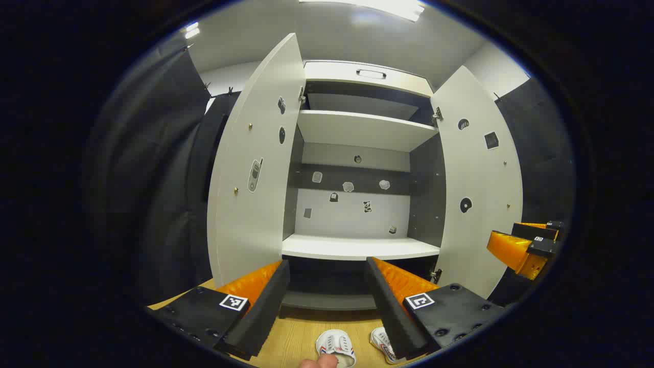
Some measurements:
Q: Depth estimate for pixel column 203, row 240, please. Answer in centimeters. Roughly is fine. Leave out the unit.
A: 76
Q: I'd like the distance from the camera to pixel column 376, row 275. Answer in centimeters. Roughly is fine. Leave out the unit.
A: 11
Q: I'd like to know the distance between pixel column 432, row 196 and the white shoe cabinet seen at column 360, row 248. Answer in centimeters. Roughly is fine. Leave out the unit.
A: 31
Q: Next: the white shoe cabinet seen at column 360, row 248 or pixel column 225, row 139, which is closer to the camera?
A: pixel column 225, row 139
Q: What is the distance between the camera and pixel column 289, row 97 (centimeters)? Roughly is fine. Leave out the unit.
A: 34
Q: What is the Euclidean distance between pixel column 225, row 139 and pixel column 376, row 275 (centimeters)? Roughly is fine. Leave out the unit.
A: 22
